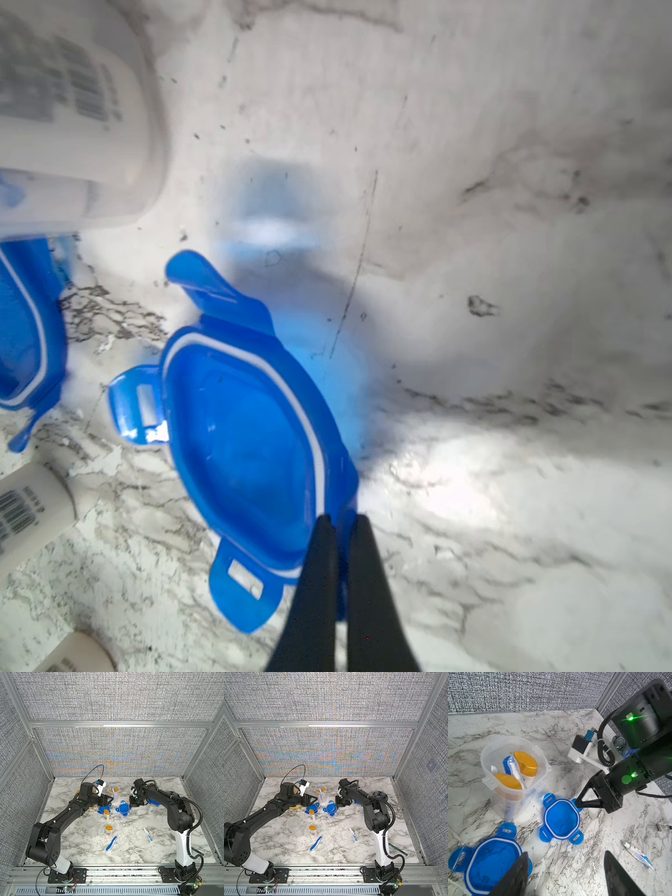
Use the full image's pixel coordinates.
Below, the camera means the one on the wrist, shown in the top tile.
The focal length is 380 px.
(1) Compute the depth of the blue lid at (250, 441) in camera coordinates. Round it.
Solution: 13 cm
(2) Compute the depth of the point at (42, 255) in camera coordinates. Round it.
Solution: 16 cm
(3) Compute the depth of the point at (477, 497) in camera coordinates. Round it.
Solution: 11 cm
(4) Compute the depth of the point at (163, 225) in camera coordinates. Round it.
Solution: 13 cm
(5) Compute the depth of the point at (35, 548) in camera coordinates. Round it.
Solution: 19 cm
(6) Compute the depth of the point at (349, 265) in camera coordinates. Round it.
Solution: 11 cm
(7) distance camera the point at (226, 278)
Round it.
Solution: 13 cm
